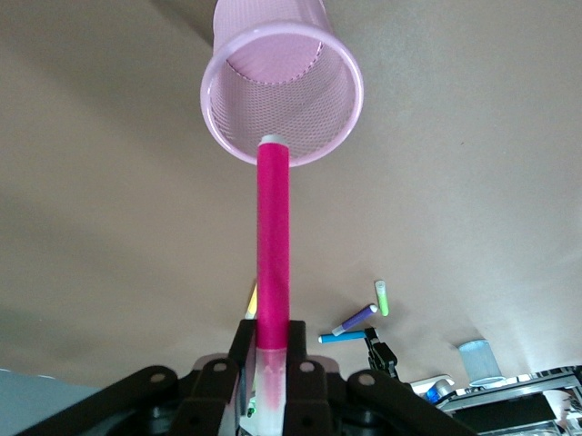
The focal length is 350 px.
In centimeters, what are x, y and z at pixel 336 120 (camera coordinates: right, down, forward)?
(2.6, -6.4, 22.1)

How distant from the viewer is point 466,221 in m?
0.481

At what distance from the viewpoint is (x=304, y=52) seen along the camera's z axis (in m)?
0.264

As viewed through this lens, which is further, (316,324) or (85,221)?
(316,324)

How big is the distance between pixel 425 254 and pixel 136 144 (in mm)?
428

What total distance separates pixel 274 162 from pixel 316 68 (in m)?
0.137

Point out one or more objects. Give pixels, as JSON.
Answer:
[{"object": "translucent pink mesh cup", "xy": [338, 87]}]

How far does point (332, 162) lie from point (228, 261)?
0.706ft

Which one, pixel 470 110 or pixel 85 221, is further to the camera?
pixel 85 221

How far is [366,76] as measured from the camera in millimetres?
293

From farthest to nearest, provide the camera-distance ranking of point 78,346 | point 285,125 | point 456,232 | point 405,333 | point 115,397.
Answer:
1. point 405,333
2. point 78,346
3. point 456,232
4. point 285,125
5. point 115,397

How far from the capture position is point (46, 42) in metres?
0.243

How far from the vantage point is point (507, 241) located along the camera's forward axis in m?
0.537

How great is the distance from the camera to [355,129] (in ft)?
1.098

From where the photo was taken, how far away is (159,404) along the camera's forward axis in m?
0.105

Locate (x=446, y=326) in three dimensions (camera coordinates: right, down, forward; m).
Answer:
(0.357, 0.246, 0.821)

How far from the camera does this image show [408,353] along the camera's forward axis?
969 millimetres

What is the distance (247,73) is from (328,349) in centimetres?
72.5
